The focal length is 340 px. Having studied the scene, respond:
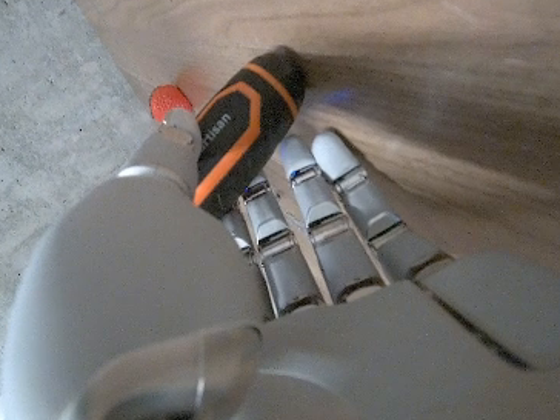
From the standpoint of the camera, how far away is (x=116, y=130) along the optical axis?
80.1cm

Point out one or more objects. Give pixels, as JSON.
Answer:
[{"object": "screwdriver", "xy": [242, 117]}]

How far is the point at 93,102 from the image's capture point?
2.459 feet

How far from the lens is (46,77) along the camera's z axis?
681 mm

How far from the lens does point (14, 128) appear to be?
0.676m

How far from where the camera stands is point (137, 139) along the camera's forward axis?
0.839 meters

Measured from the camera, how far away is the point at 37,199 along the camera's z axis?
0.747 meters

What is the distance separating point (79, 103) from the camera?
73.3cm
